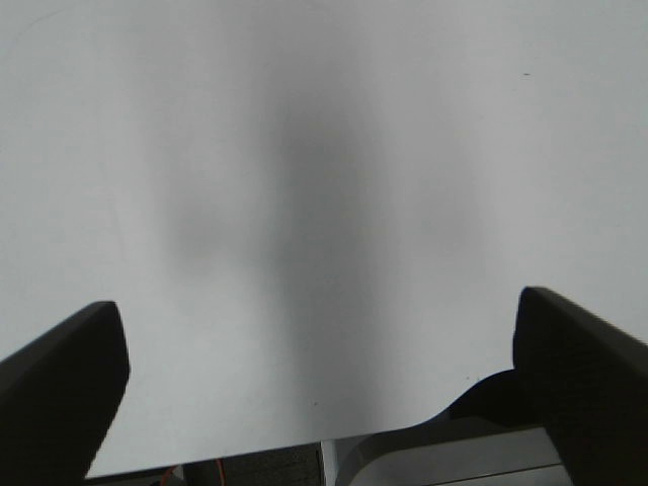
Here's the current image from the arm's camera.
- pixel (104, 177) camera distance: 23.6cm
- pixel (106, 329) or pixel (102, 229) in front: pixel (106, 329)
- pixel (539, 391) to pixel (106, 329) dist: 9.7cm
